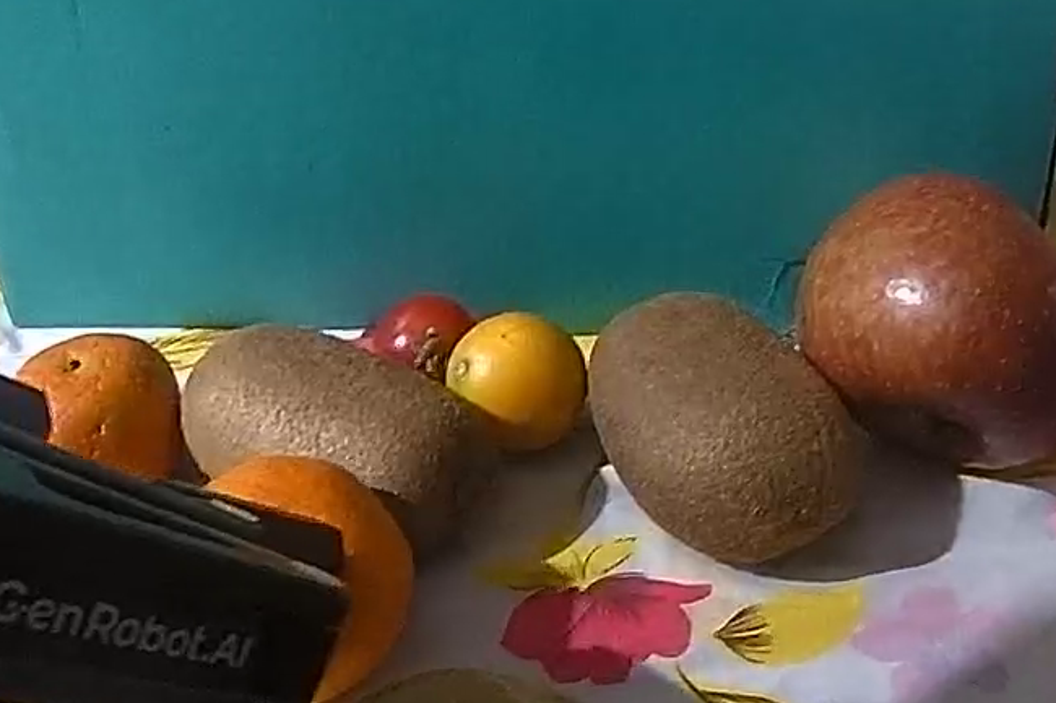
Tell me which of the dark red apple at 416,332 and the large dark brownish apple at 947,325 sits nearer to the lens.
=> The large dark brownish apple.
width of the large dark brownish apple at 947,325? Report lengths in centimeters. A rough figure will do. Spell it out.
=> Seven centimetres.
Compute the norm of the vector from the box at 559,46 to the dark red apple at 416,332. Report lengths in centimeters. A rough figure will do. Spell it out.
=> Seven centimetres.
